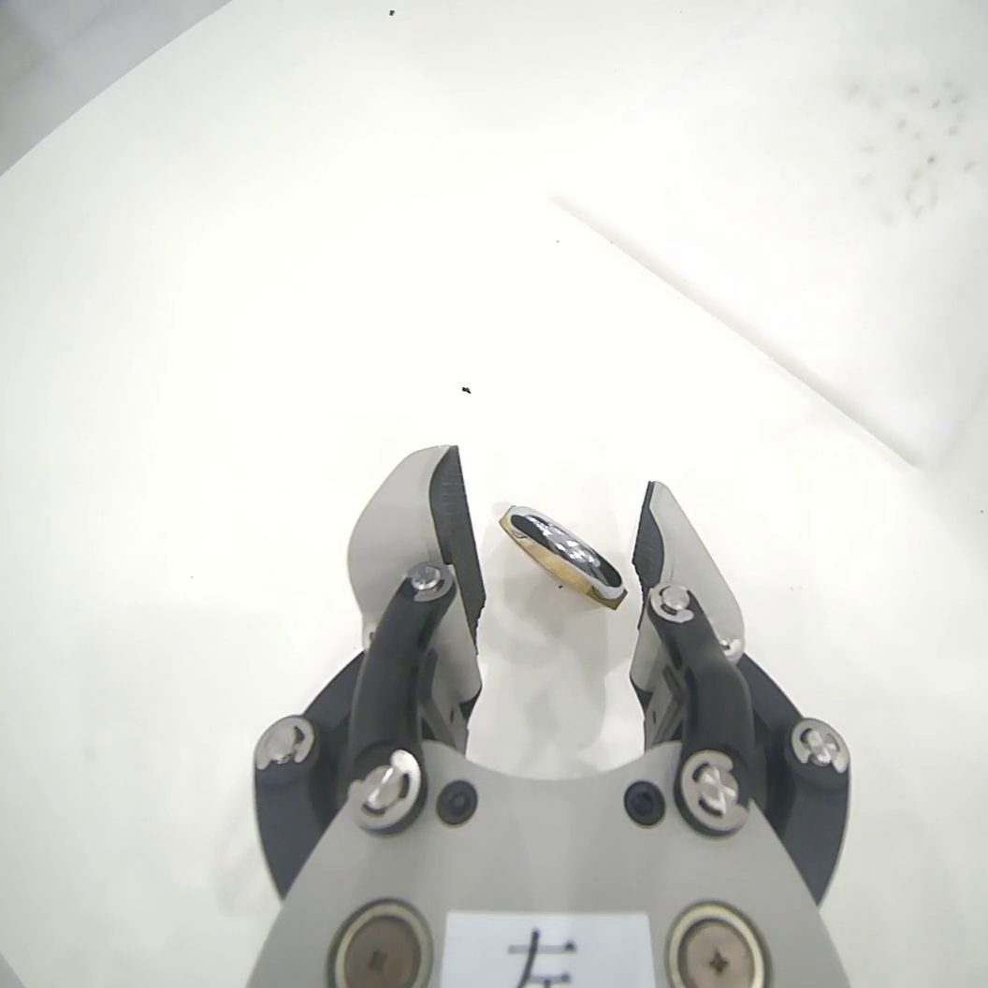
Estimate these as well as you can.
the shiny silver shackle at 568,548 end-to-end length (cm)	5
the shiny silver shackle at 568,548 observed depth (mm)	137
